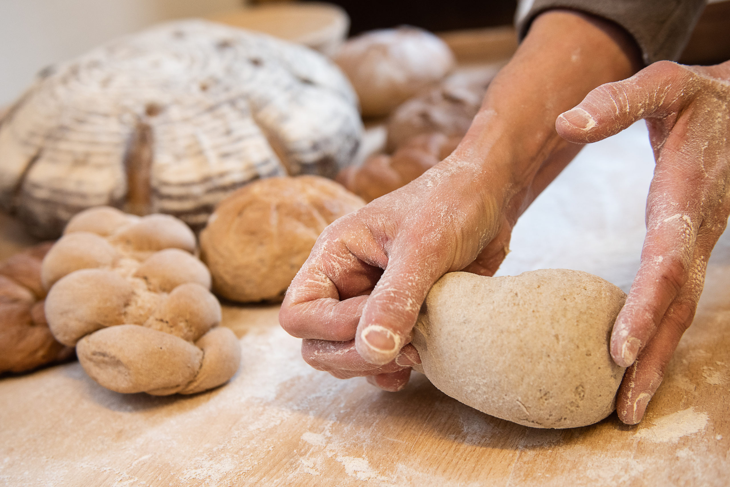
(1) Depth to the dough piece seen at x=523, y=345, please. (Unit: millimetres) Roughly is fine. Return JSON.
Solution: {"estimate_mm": 413}
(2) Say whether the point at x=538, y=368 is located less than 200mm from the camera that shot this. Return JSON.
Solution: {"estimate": false}
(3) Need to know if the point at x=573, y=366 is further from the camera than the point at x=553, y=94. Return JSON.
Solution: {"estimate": false}
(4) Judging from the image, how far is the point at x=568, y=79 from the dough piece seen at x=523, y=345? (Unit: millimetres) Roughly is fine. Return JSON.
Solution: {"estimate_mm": 215}
